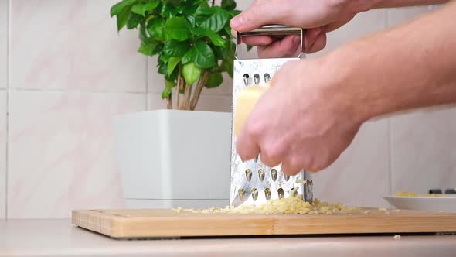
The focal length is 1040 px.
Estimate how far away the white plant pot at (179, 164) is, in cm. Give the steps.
Edges: (116, 156), (230, 156)
Physical span ≈ 15.0 cm
Span in pixels = 230 - 116 = 114 px
Distance from the camera = focal length * physical span / span in pixels = 1040 * 15.0 / 114 = 136.8 cm
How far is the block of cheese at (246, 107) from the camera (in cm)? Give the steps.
Edges: (268, 84), (235, 135)
Physical span ≈ 5.7 cm
Span in pixels = sqrt((268 - 235)^2 + (135 - 84)^2) = 61 px
Distance from the camera = focal length * physical span / span in pixels = 1040 * 5.7 / 61 = 97.2 cm
